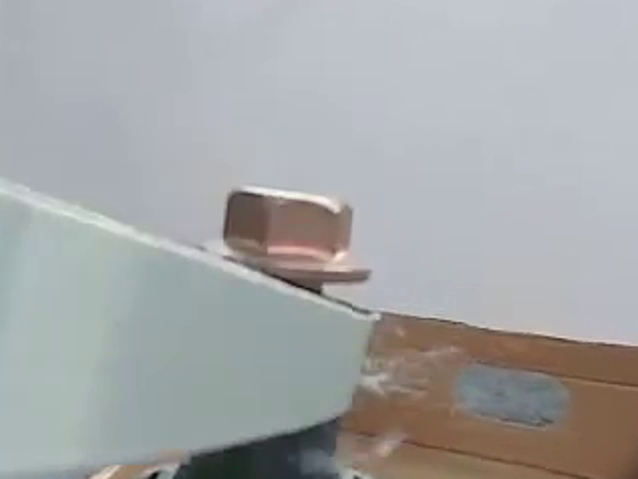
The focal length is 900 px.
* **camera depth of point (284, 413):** 9.4 centimetres
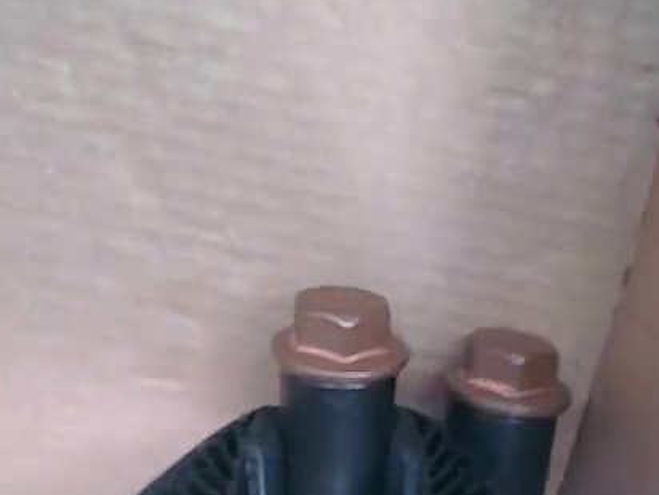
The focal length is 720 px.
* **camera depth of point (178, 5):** 13.1 centimetres
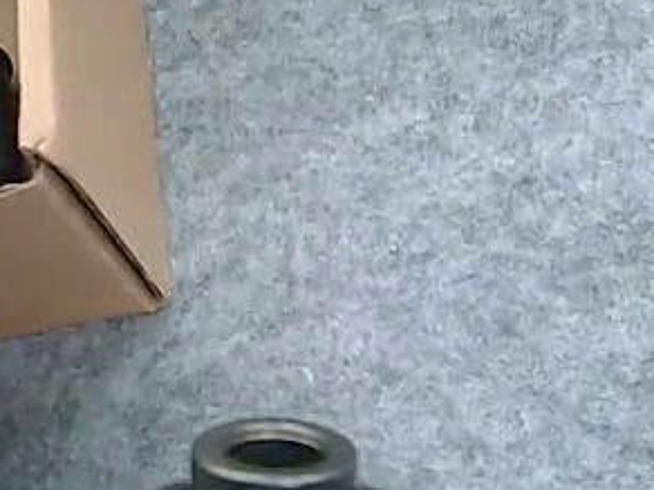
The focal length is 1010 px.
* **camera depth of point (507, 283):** 22.3 centimetres
